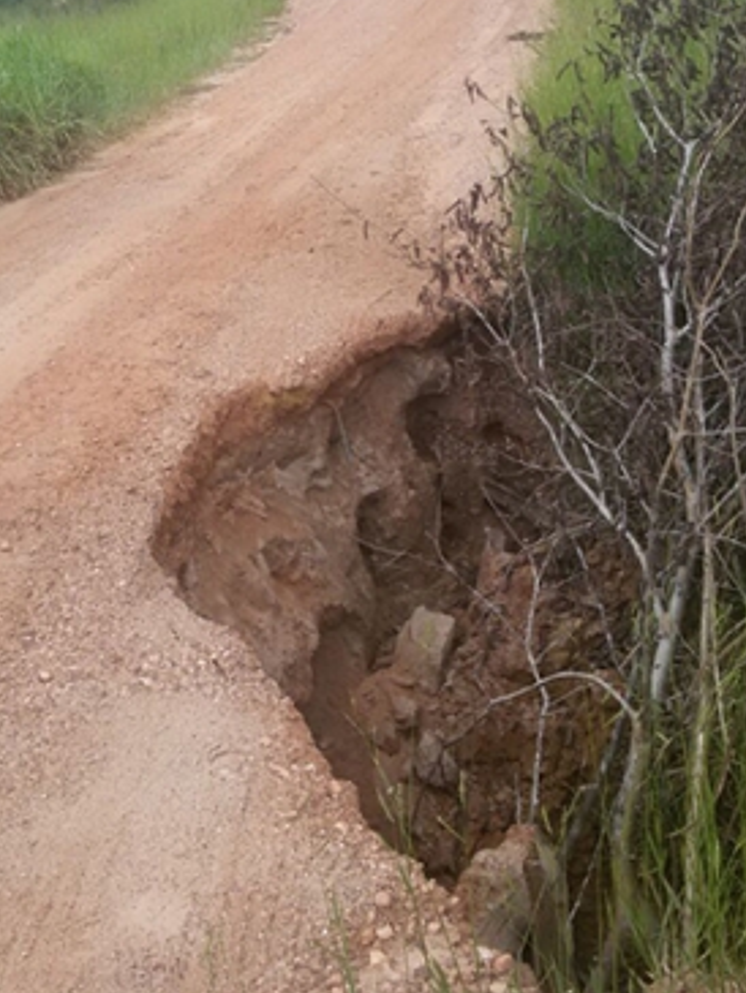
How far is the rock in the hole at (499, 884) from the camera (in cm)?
335.9
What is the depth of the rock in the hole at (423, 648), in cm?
497.7
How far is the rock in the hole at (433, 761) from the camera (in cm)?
457.8
